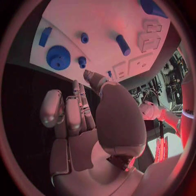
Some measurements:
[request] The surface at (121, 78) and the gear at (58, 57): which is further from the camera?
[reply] surface at (121, 78)
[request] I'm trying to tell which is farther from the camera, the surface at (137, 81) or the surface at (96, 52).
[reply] surface at (137, 81)
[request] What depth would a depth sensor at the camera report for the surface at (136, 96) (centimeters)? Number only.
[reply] 135.7
